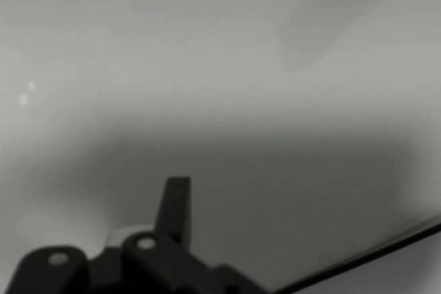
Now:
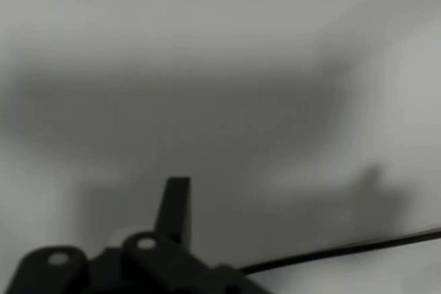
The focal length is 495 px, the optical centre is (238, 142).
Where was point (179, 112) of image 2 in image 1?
[106, 175]
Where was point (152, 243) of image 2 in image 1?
on the gripper
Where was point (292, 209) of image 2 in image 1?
[258, 243]
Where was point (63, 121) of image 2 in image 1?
[0, 211]
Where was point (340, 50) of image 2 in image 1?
[237, 78]
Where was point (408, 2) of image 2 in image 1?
[286, 15]
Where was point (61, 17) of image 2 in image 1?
out of view
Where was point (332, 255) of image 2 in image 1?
[319, 280]
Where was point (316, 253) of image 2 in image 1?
[301, 282]
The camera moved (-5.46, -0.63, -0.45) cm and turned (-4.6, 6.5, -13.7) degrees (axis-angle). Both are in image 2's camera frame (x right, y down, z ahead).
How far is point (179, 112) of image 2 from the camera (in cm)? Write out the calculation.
Same point in image 1: (106, 175)
Lens distortion: small
Corrected for the turn = (106, 175) rotated by (4.6, -6.5, 13.7) degrees = (45, 96)
Shift in x = 45 - 179 = -134 px
Pixels from centre = 45 - 238 = -193 px
Depth = (focal length * move right - pixels from centre * move ahead) / shift = (495 * (-5.46) - (-193) * (-0.45)) / (-134) = (-2702.7 - 86.85) / (-134) = -2789.55 / (-134) = 20.8 cm
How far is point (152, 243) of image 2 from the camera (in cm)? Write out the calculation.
Same point in image 1: it moves with the camera, so can't triangulate
Estimated depth: about 11.5 cm
